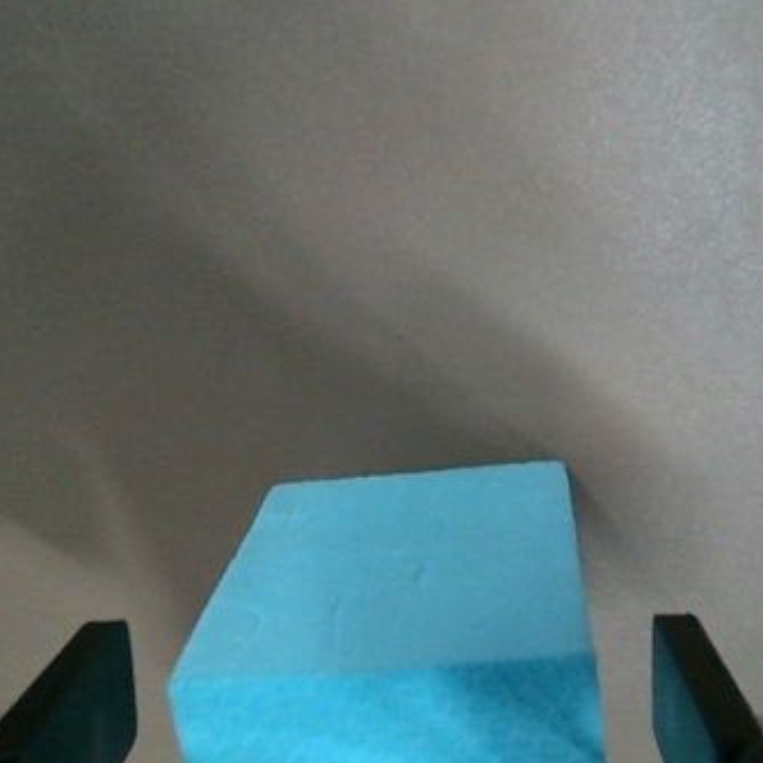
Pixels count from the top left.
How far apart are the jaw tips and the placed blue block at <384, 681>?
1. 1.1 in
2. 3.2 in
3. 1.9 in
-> 3
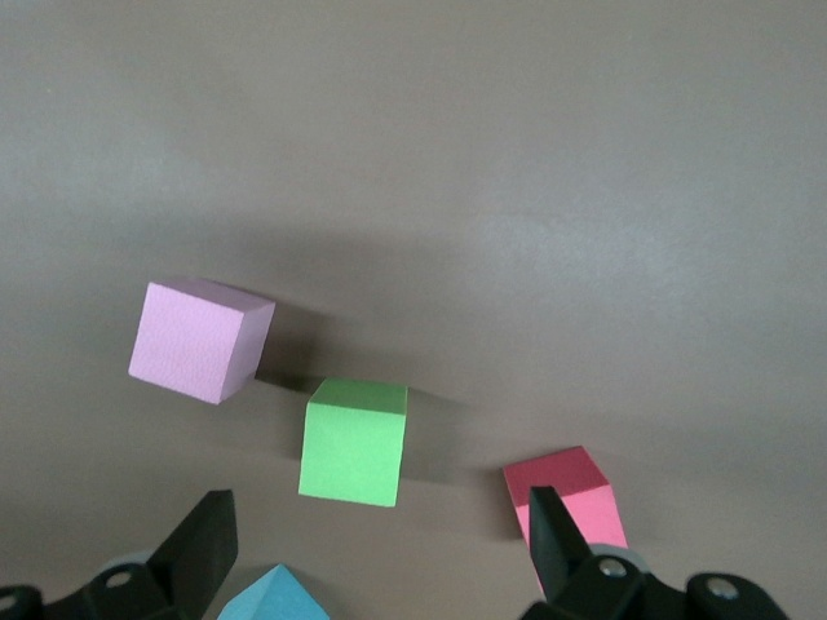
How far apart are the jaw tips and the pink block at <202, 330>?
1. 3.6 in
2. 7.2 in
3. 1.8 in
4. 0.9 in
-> 2
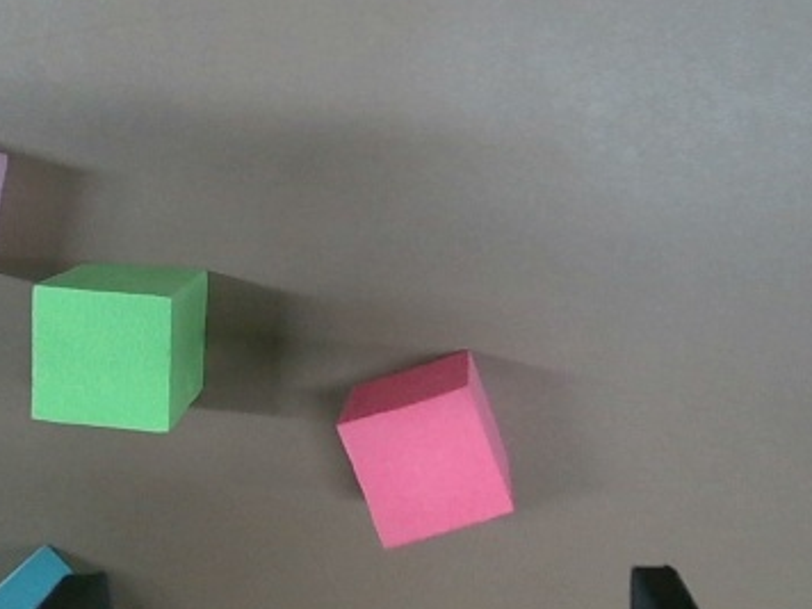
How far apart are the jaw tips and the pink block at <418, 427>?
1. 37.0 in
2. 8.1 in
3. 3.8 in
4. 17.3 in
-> 2
